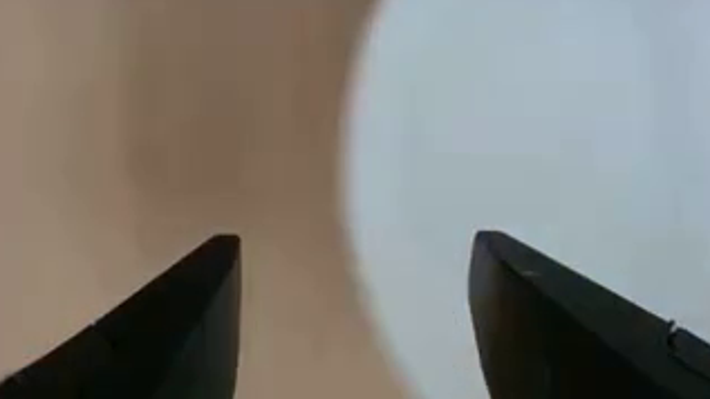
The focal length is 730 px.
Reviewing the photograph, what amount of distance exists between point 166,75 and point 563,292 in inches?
4.91

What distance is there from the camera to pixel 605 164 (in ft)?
0.687

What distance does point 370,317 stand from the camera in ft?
0.670

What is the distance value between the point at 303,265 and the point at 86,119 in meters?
0.068

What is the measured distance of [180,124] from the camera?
181 millimetres

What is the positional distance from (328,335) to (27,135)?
0.095 metres

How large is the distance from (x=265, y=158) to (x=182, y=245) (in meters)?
0.031

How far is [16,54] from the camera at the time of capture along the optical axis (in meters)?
0.167

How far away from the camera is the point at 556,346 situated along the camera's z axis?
77 millimetres

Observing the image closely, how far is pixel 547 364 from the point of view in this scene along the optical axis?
78 mm

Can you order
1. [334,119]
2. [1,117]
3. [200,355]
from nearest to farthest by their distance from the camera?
1. [200,355]
2. [1,117]
3. [334,119]

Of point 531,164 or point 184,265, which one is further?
point 531,164

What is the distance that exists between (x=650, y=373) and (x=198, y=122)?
0.138 m

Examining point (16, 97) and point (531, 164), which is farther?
point (531, 164)

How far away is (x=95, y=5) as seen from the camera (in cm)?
17.0

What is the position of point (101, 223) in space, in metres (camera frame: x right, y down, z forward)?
(-0.064, 0.006, 0.180)

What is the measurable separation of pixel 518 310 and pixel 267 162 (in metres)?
0.114

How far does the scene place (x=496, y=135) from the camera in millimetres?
198

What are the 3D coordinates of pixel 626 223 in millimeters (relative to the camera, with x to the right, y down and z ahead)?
(75, 6, 213)

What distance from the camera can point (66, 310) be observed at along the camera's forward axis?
181 mm

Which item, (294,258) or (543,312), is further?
(294,258)

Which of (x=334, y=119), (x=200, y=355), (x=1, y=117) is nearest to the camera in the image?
(x=200, y=355)

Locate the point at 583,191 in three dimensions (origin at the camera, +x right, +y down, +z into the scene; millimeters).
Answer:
(62, -3, 209)
